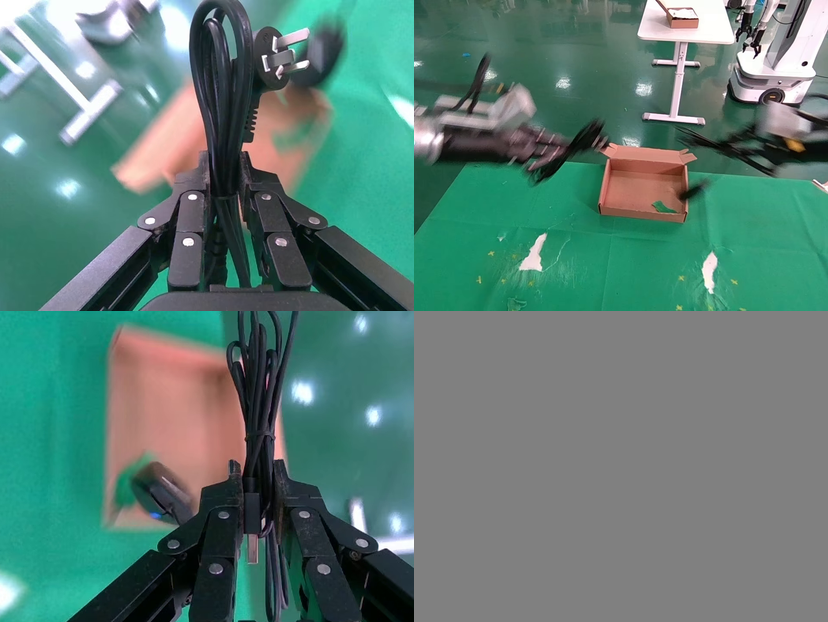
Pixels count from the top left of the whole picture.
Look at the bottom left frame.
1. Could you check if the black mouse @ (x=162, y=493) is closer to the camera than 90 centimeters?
Yes.
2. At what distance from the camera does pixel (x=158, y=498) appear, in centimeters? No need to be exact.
41
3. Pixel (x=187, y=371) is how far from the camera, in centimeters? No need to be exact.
52
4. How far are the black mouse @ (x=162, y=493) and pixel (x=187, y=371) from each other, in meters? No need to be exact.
0.21
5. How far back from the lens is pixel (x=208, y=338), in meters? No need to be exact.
0.56
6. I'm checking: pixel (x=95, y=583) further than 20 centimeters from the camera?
Yes.
